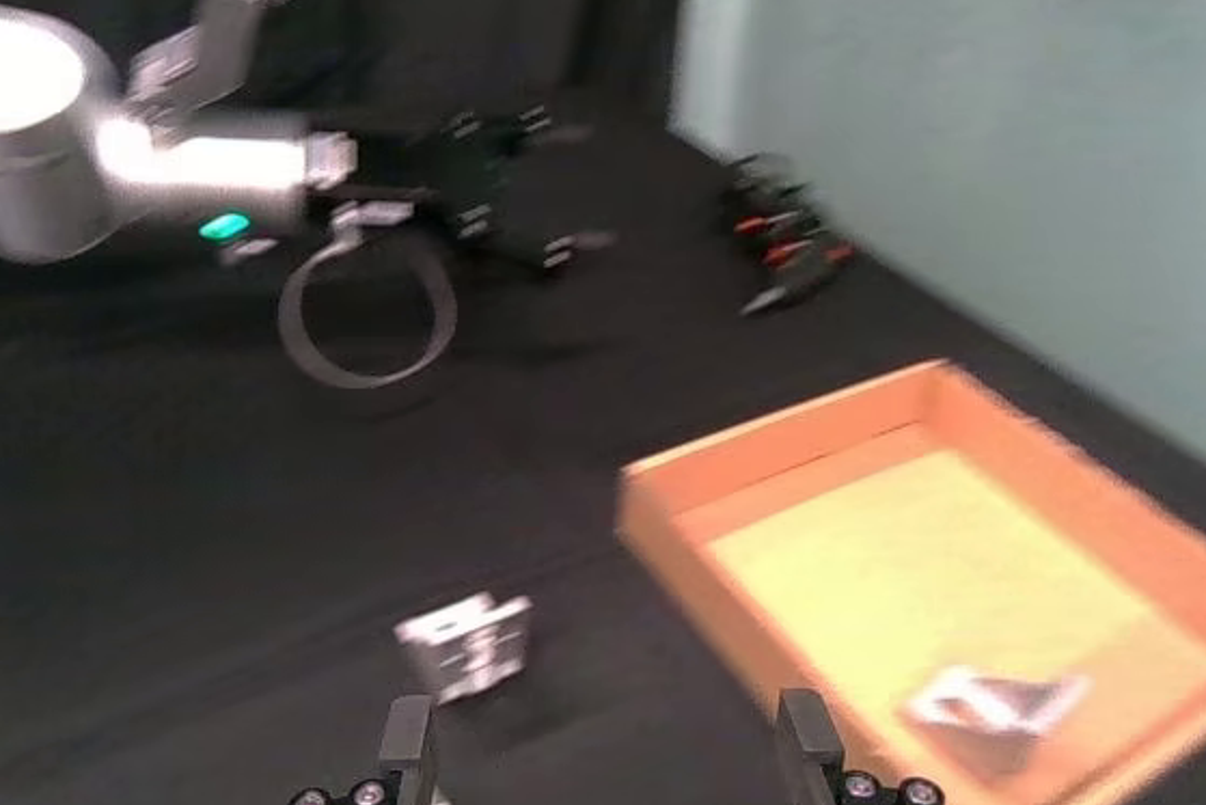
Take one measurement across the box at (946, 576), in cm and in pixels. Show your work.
Actual size ≈ 20.3 cm
Edges: (790, 408), (1142, 788)
Size in the image = √((1142 - 790)² + (788 - 408)²) = 518 px
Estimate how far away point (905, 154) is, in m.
0.93
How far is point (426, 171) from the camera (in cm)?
41.4
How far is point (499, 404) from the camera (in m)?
0.47
